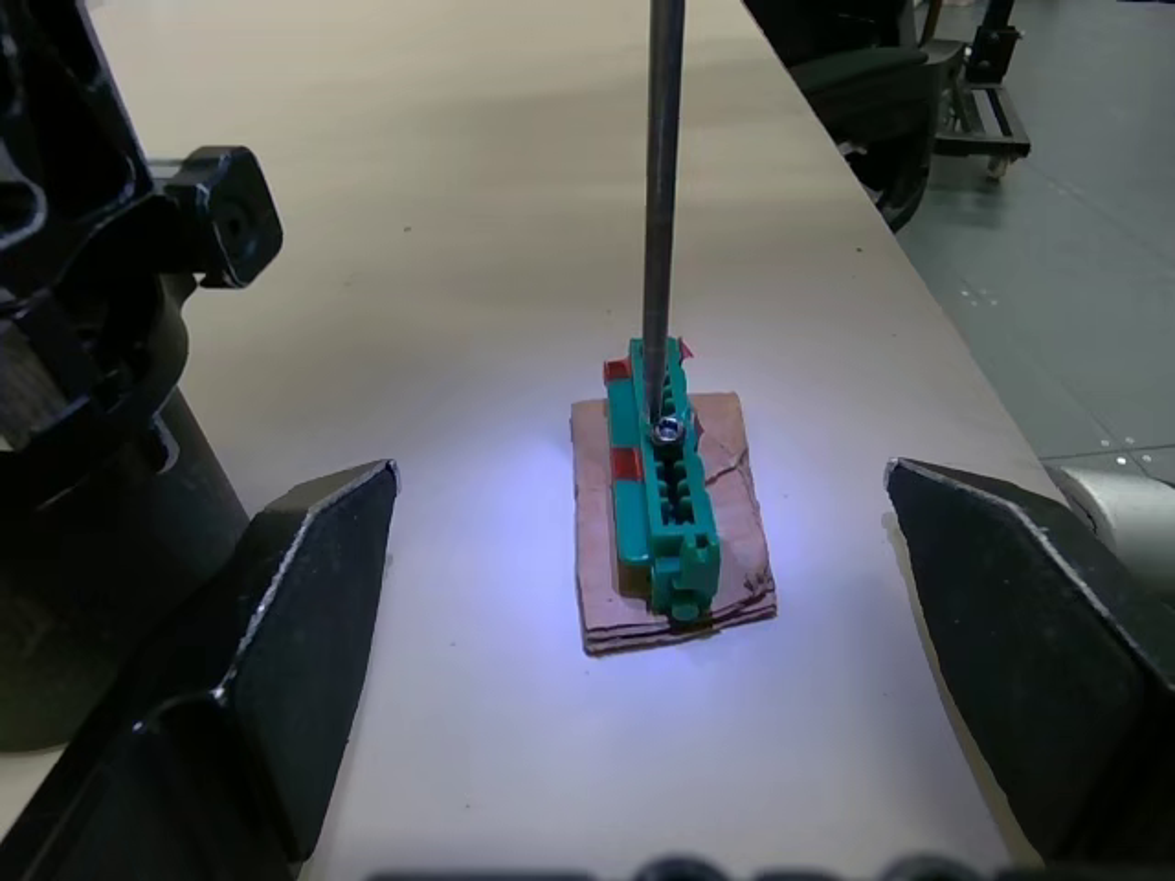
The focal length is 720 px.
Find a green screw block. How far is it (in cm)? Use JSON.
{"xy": [667, 533], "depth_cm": 8.8}
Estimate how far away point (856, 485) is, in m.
0.113
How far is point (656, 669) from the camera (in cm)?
9.3
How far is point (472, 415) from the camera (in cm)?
13.0
